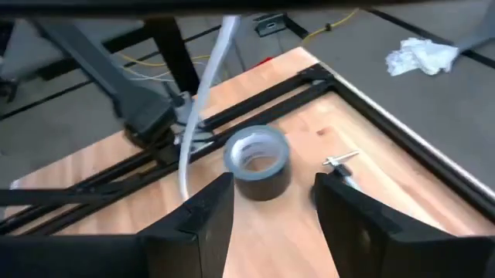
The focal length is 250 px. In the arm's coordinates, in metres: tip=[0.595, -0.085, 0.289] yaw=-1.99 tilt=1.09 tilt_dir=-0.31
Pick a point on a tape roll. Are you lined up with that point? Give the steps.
Tape roll: at (257, 143)
Going straight down, the gripper lands: below the image
Gap right in the image ~ -0.049 m
Gap up in the image ~ 0.221 m
Image right, in the arm's axes = (cos(yaw), sin(yaw)) = (cos(-1.99), sin(-1.99)) = (-0.407, -0.913)
Image up, in the arm's axes = (-sin(yaw), cos(yaw)) = (0.913, -0.407)
Move = gap right * image right + gap up * image up = -0.049 * (-0.407, -0.913) + 0.221 * (0.913, -0.407) = (0.222, -0.045) m
Goal = tip + move = (0.595, -0.085) + (0.222, -0.045) = (0.817, -0.130) m
Distance to move = sqrt(0.222**2 + (-0.045)**2) = 0.227 m
Lined up (within 0.02 m)? 0.227 >= 0.02, so no
